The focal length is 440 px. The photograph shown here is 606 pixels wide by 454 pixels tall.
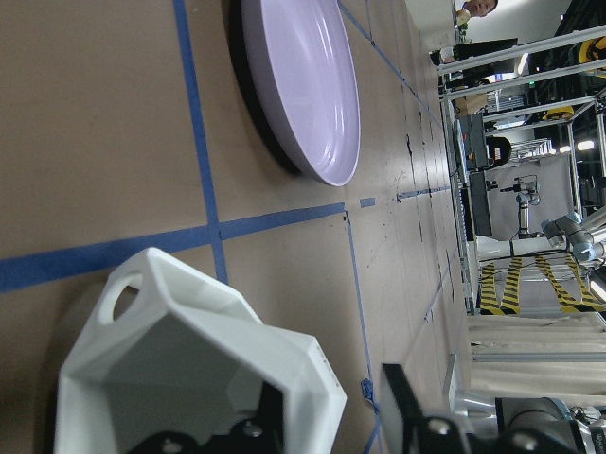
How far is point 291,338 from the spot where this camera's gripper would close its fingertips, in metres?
0.04

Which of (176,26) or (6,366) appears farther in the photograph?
(176,26)

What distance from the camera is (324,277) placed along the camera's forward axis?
37.5 cm

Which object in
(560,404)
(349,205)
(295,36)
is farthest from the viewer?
(560,404)

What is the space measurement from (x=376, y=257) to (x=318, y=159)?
21.1 cm

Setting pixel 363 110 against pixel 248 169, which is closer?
pixel 248 169

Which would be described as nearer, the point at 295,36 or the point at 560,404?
the point at 295,36

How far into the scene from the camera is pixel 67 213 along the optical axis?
154mm

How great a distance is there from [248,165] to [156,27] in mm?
94

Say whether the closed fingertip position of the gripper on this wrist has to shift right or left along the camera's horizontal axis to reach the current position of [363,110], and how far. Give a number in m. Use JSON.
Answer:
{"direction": "right", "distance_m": 0.061}

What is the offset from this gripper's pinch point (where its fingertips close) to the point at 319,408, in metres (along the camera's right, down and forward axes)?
(-0.007, 0.013, 0.010)

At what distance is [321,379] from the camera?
0.18 m

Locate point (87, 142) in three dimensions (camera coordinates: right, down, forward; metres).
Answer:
(-0.083, -0.032, 0.165)

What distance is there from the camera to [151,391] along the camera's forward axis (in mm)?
153

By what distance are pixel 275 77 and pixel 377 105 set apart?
1.383 feet

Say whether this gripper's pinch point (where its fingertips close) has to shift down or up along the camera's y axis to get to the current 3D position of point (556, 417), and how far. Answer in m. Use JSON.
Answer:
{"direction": "down", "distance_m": 0.327}

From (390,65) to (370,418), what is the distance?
2.015ft

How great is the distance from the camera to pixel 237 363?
0.15 metres

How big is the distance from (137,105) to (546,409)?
3.340ft

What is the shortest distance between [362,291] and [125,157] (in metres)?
0.34

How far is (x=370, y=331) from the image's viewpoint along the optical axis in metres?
0.49

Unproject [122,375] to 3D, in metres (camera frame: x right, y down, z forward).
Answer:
(-0.060, 0.049, 0.143)

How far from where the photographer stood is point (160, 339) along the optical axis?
0.14 metres

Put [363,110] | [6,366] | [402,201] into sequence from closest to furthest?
[6,366] → [363,110] → [402,201]

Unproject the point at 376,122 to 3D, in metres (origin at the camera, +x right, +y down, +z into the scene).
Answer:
(0.100, -0.150, 0.633)

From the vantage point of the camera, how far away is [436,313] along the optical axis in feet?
3.30

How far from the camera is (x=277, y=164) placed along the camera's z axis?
0.32 metres
